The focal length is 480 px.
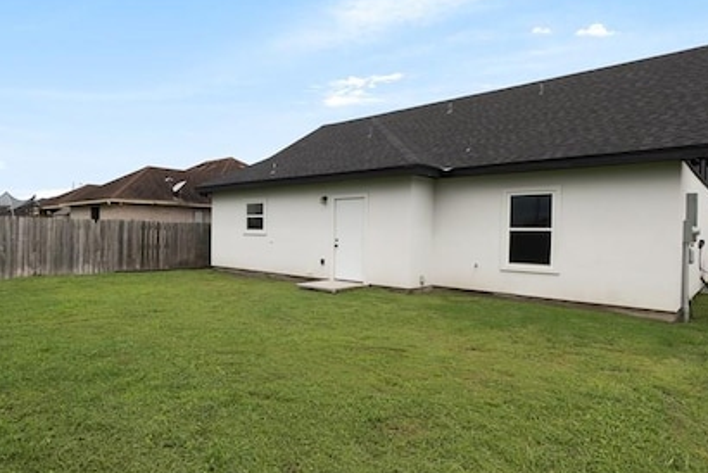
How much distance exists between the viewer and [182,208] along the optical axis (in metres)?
20.9

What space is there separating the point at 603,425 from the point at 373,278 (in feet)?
23.3

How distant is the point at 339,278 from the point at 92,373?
24.5ft

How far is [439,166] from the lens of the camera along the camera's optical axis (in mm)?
10246

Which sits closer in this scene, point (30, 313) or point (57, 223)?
point (30, 313)

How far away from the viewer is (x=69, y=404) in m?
3.28

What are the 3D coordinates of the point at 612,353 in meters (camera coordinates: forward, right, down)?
(5.75, 2.79, 1.28)

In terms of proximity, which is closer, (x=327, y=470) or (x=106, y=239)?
(x=327, y=470)

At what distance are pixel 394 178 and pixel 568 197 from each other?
10.4ft

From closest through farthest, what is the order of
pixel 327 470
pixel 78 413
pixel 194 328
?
pixel 327 470 → pixel 78 413 → pixel 194 328

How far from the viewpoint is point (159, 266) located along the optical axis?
46.8 feet

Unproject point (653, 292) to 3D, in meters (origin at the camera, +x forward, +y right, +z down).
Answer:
(8.21, 4.58, 0.87)

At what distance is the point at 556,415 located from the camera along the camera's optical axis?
3.70 metres

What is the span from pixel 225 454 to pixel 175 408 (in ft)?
2.70

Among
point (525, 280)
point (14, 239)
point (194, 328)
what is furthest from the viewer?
point (14, 239)

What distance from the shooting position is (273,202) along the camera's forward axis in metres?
12.5

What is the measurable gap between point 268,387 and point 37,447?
1715mm

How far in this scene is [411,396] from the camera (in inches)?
154

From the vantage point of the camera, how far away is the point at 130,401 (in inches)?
134

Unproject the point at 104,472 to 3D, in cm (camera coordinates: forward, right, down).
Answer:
(244, -135, 127)

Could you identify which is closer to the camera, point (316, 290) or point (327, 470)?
point (327, 470)

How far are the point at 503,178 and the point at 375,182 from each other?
251 centimetres

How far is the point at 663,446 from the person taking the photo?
3329 mm
